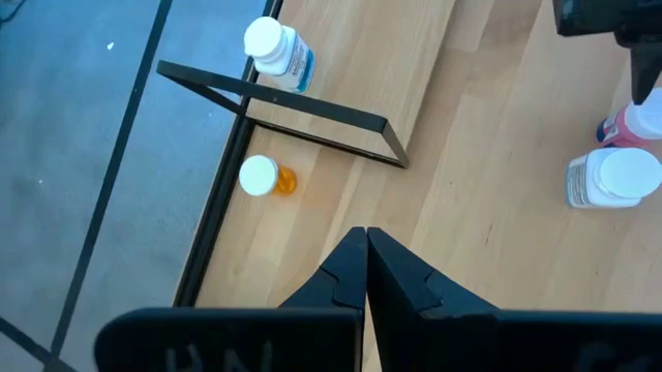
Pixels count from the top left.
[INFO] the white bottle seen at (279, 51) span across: 5.0 centimetres
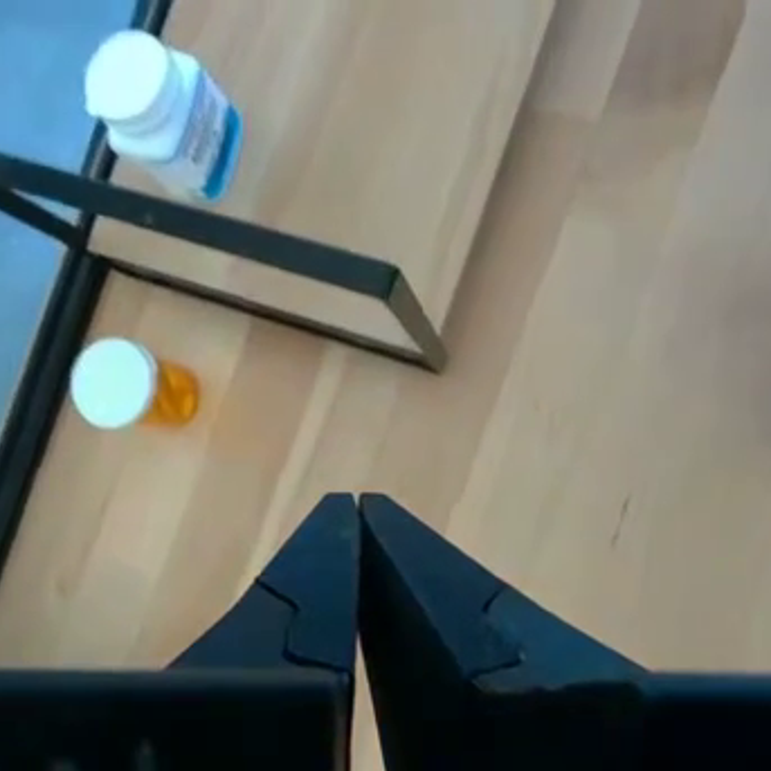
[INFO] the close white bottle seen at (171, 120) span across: 4.9 centimetres
